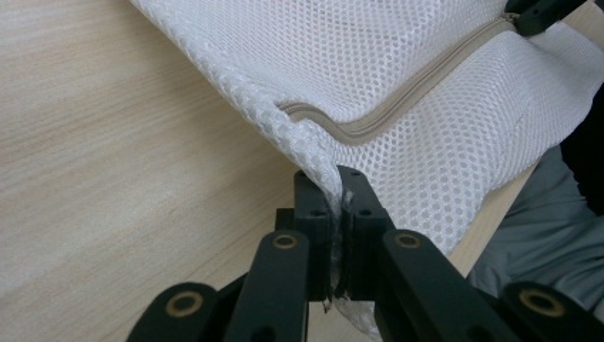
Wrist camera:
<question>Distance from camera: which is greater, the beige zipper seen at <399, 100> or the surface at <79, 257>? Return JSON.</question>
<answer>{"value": "beige zipper seen at <399, 100>"}</answer>
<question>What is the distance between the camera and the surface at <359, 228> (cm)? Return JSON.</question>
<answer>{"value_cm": 7.5}</answer>
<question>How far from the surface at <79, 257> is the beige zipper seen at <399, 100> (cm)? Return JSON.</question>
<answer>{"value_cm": 15.9}</answer>
